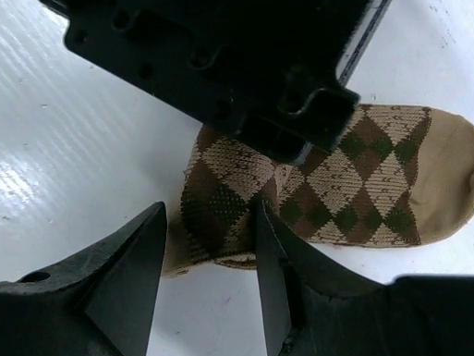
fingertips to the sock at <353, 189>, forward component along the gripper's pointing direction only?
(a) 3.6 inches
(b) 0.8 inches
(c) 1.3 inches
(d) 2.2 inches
c
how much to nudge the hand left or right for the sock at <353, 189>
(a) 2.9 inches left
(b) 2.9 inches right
b
